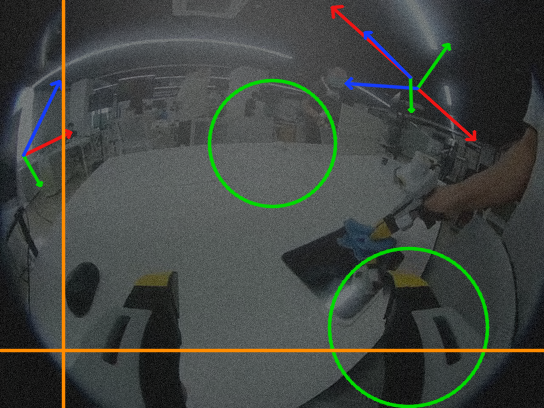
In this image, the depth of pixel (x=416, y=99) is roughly 3.7m.
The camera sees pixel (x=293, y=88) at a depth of 4.9m.
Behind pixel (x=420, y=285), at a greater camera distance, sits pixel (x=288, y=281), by 0.2m.
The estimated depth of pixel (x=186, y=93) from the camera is 1.6m.
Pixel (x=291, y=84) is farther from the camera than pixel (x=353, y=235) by 4.4m.
